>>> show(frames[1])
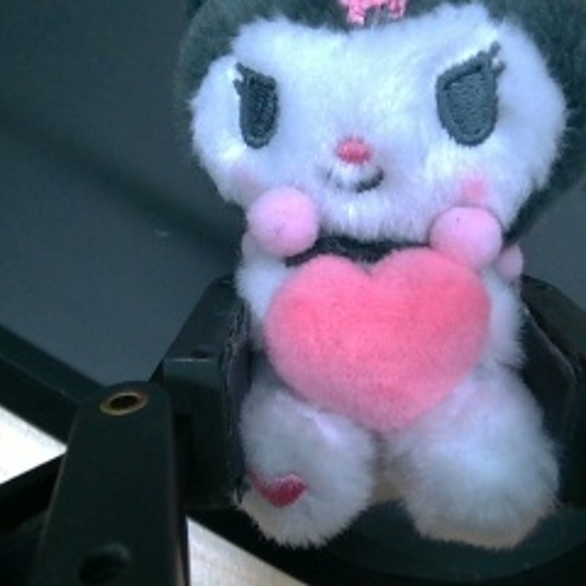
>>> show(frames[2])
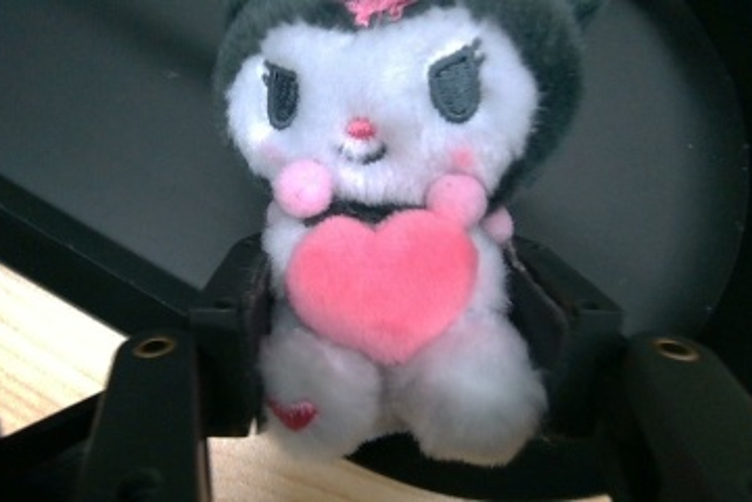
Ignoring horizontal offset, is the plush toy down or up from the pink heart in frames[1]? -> up
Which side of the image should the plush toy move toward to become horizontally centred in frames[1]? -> left
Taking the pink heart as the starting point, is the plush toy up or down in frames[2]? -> up
